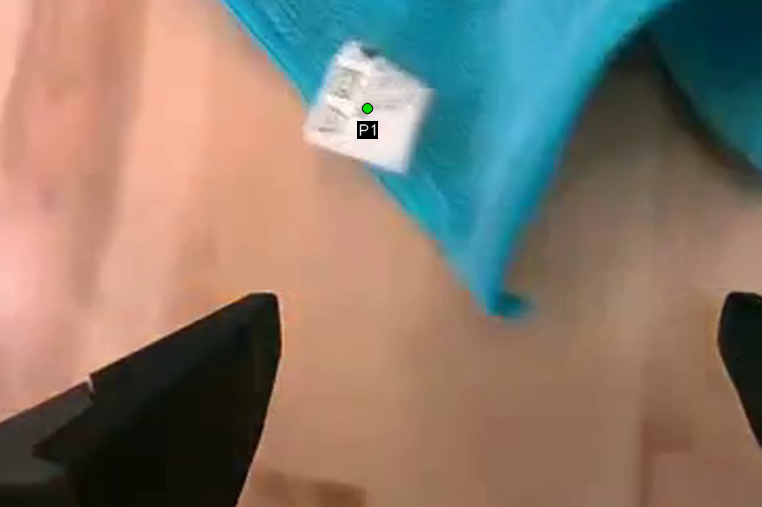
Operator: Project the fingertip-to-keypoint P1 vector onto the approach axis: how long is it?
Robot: About 3.1 centimetres along the axis.
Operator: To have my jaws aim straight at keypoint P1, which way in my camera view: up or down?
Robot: Move up in the image.
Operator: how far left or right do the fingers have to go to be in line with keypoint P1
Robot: Looks like 2.4 centimetres to the left.
